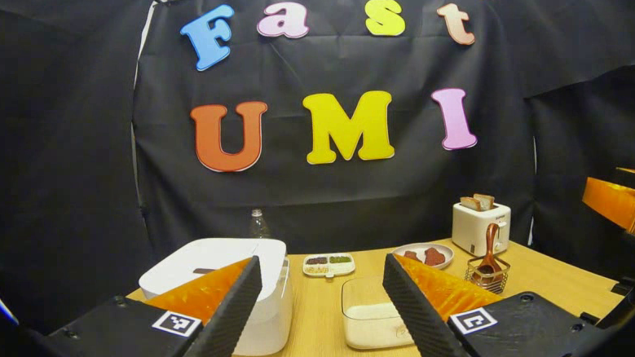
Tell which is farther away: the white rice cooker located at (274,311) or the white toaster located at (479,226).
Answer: The white toaster
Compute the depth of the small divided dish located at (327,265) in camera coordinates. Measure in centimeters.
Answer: 74.8 cm
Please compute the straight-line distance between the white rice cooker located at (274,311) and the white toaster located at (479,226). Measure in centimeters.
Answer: 57.5 cm
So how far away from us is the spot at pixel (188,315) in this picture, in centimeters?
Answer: 7.8 cm
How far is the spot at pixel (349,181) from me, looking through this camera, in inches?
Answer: 37.7 in
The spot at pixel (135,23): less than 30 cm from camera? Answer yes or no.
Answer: No
